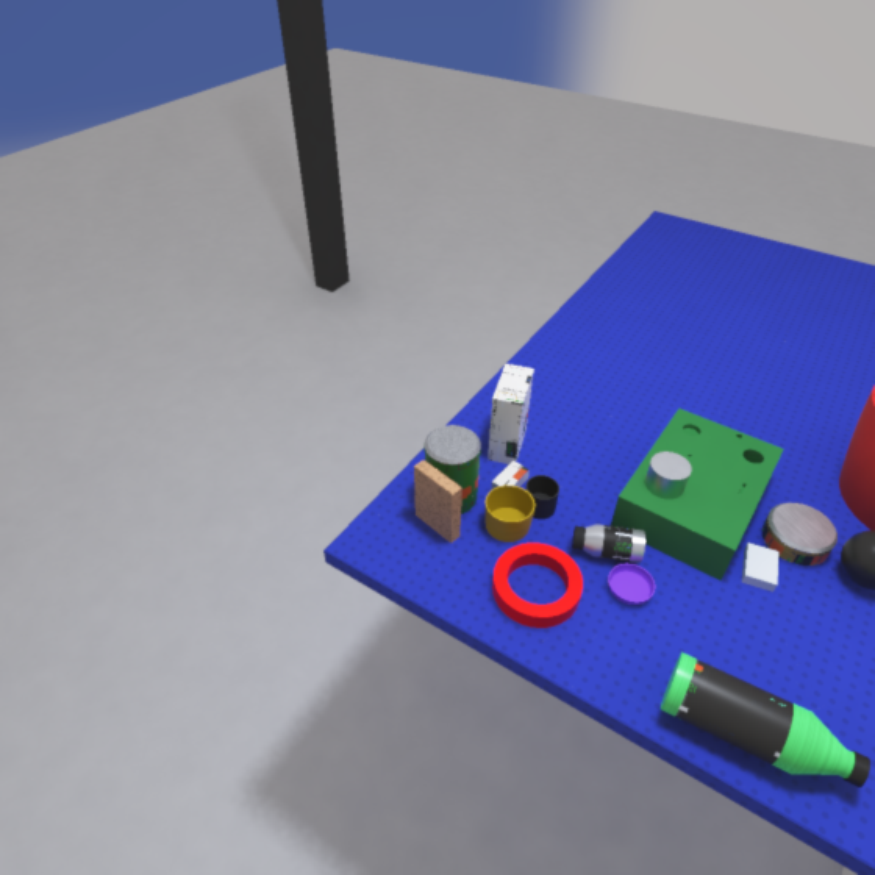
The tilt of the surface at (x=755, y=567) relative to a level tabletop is 2 degrees.
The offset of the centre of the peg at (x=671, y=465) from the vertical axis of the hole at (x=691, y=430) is 12.7 centimetres.
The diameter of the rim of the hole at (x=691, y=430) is 2.5 centimetres.
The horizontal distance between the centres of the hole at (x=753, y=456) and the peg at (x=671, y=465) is 14.8 centimetres.
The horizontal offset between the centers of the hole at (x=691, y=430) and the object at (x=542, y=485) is 24.2 centimetres.
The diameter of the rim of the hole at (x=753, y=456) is 2.8 centimetres.
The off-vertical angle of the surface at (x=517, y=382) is 89 degrees.
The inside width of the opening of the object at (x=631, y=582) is 5.4 centimetres.
